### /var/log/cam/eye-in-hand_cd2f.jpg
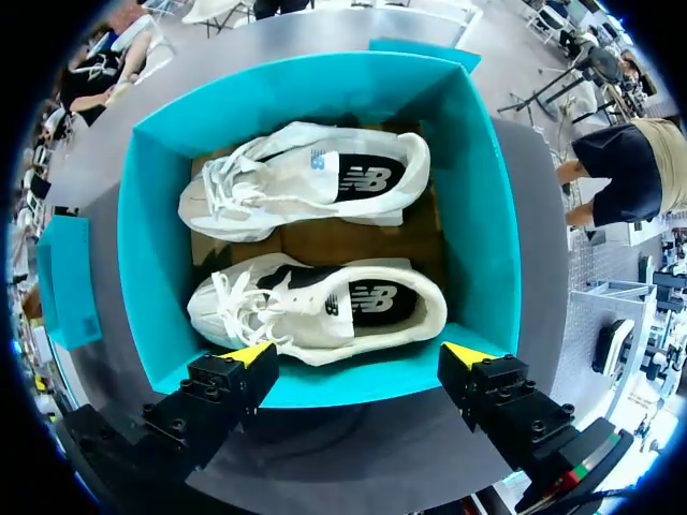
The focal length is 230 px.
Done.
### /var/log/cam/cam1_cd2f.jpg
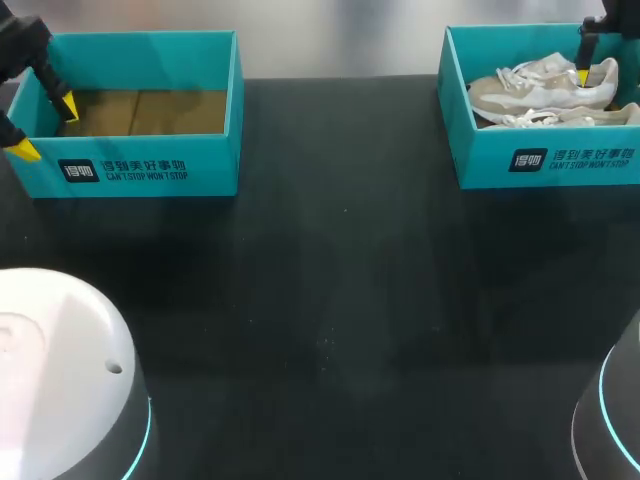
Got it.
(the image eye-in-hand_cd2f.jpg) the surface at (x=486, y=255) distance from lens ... 19.5cm
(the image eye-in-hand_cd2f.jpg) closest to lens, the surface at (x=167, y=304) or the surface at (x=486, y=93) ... The surface at (x=167, y=304)
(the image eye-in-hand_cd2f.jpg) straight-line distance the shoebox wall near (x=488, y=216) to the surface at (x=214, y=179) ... 26.4cm
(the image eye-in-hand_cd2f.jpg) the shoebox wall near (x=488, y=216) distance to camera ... 18.2cm
